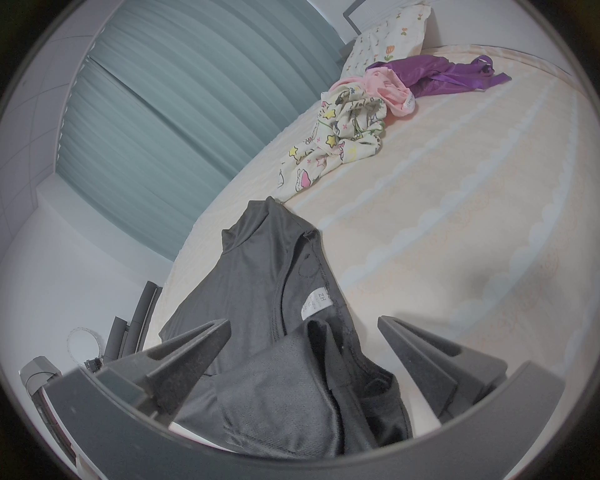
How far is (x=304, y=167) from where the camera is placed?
0.853 feet

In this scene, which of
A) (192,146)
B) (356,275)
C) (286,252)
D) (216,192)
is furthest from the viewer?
(216,192)

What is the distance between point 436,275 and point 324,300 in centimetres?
9.2

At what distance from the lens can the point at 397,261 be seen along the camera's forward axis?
12.0 cm

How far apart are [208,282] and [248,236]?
15.7 centimetres

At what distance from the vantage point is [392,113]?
0.22 meters

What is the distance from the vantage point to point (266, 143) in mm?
1321

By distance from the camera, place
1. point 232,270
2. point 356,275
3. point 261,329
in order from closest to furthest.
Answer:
point 356,275 < point 261,329 < point 232,270

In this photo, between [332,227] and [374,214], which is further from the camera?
[332,227]

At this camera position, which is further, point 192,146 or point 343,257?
point 192,146

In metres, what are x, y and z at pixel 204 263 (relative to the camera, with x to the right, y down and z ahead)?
(-0.293, 0.072, 0.455)

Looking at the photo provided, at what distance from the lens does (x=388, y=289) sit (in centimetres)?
11.3

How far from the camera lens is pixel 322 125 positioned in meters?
0.24

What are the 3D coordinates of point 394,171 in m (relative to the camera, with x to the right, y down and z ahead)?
(0.114, -0.082, 0.168)

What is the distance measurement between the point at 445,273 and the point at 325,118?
0.921ft

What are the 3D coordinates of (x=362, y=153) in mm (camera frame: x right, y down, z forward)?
(95, -131, 217)

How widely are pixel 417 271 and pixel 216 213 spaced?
0.88 meters

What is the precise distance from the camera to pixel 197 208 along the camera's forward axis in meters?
1.66

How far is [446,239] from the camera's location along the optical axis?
99mm

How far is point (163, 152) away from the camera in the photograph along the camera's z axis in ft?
3.84

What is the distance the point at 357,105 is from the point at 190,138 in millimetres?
1618

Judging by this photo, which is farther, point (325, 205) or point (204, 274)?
point (204, 274)

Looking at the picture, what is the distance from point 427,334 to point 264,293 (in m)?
0.17
